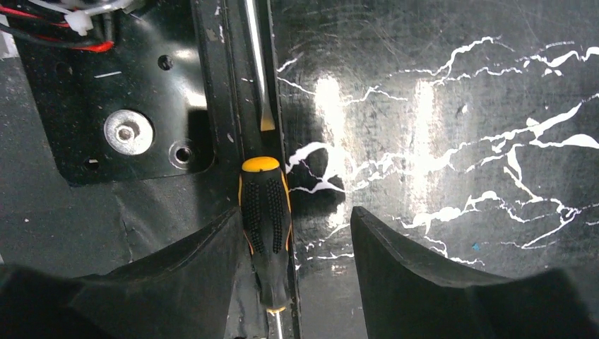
The black-and-yellow rubber-handled screwdriver at (265, 215) lies at roughly 14.4 cm from the camera.
In the left-right direction, the black-and-yellow rubber-handled screwdriver at (265, 215) is displaced from the claw by 1.4 cm left.
